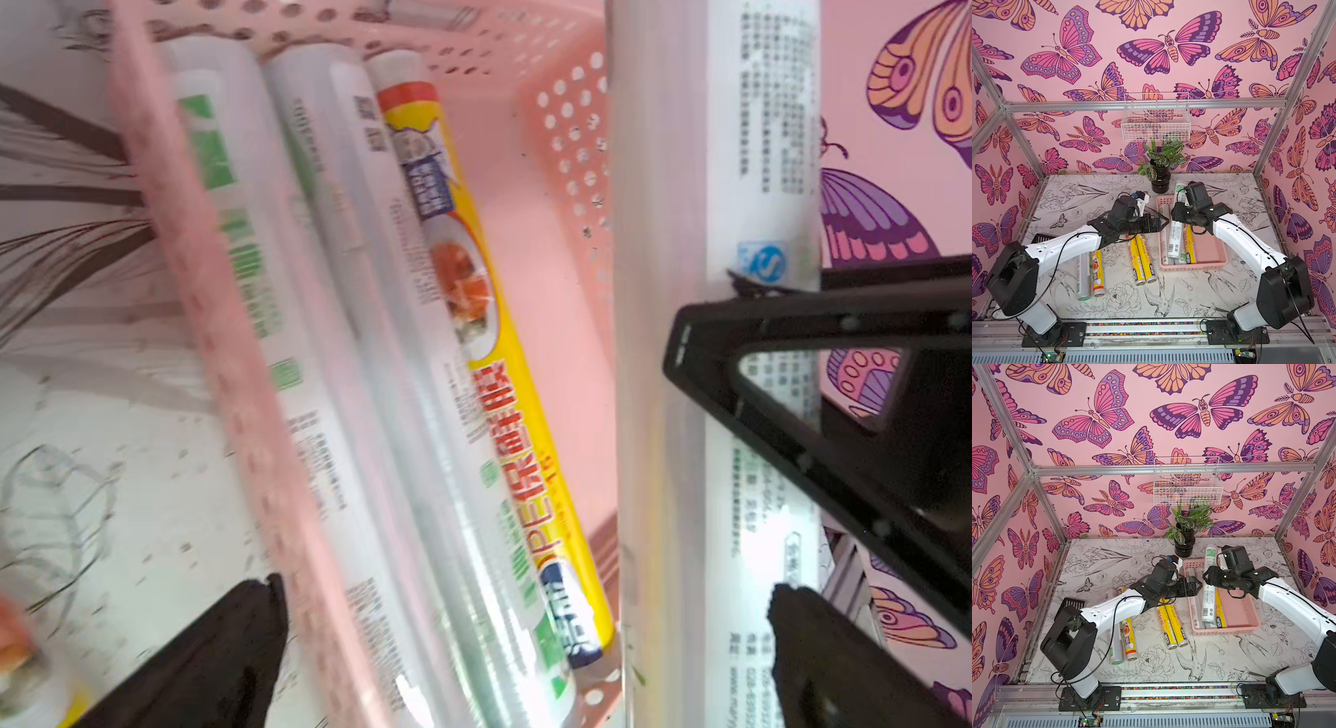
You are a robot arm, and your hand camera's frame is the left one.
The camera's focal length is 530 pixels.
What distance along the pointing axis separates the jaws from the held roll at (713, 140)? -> 2.3 inches
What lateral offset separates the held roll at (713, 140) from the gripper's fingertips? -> 1.6 inches to the right
